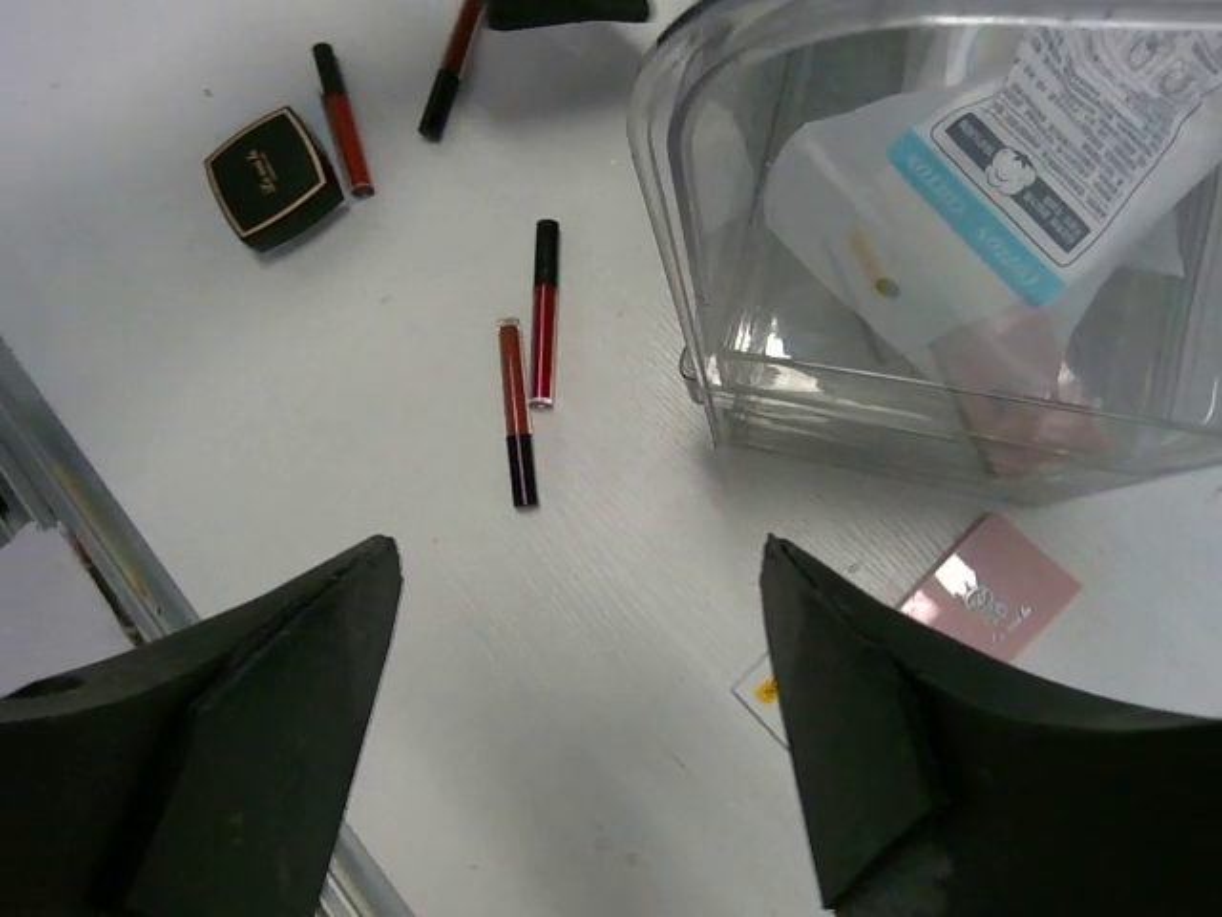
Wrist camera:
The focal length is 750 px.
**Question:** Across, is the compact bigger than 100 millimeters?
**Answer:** Nope

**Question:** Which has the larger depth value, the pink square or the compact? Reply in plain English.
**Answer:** The compact, I'd say.

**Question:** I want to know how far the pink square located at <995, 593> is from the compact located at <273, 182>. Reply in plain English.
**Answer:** About 443 millimeters, straight-line.

